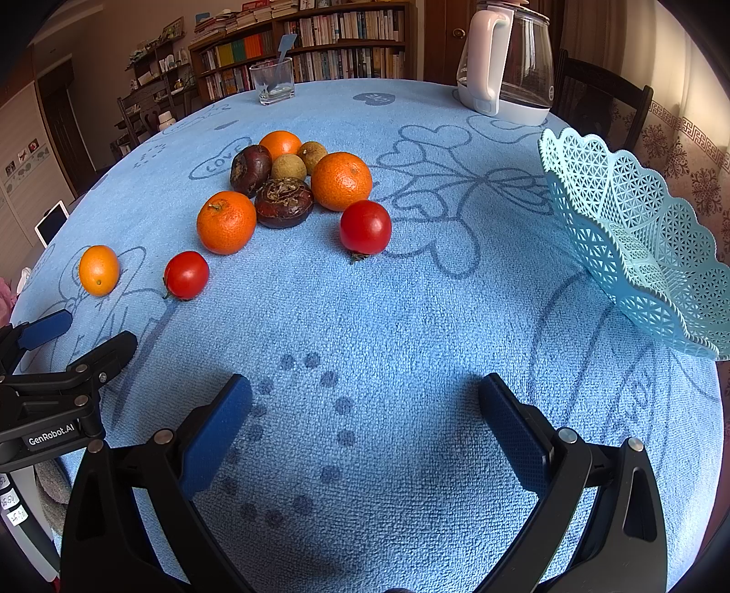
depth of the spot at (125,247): 18 cm.
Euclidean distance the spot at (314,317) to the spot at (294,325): 1 cm.
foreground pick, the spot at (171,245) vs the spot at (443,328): The spot at (443,328).
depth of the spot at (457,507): 8 cm.
